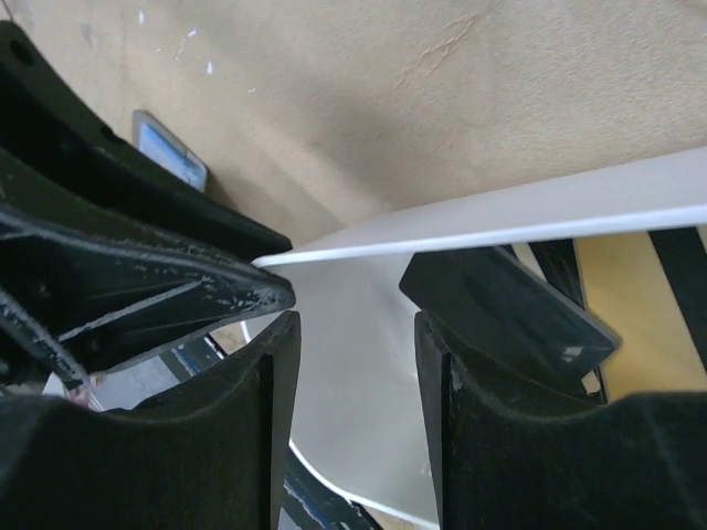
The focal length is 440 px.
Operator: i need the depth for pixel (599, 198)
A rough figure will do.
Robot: 10 centimetres.
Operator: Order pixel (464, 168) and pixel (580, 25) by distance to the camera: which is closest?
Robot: Pixel (580, 25).
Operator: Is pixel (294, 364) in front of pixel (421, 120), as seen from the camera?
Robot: Yes.
